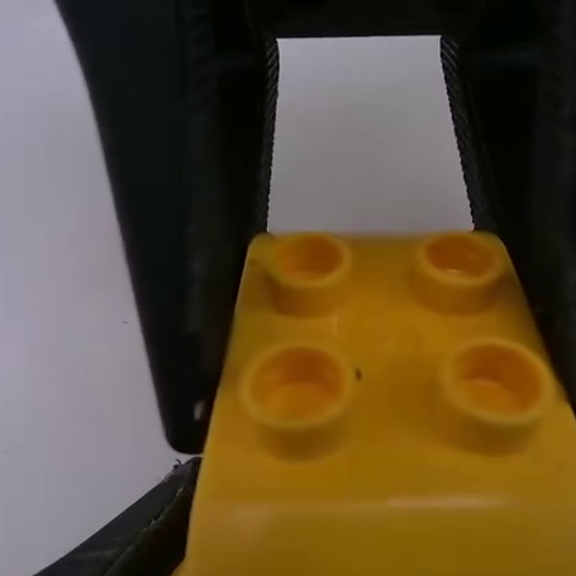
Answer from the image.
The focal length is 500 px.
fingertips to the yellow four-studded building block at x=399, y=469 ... 3 mm right, then 40 mm up, then 37 mm back
